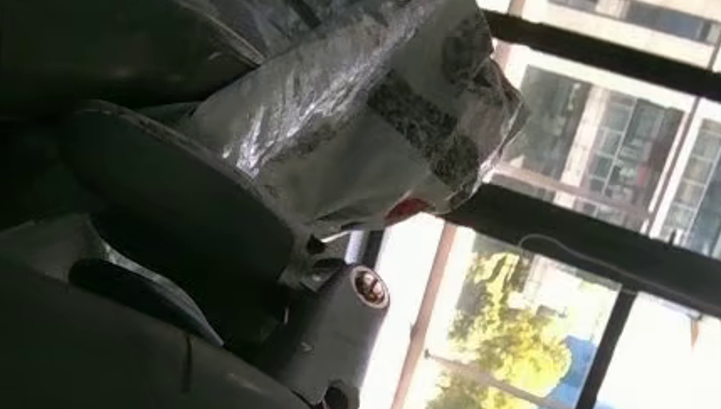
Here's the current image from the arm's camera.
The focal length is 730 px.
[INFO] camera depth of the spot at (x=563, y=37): 2.17 metres
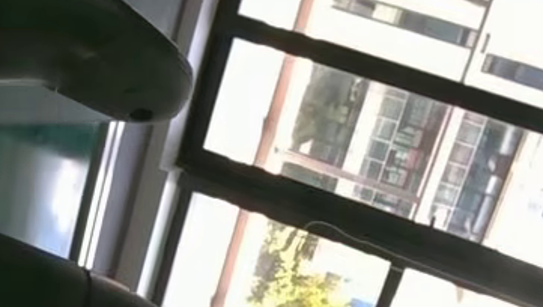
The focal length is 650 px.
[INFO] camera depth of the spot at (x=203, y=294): 2.38 metres
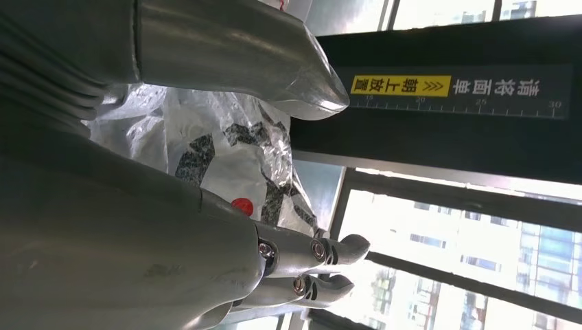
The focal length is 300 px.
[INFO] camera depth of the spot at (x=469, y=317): 1.78 metres
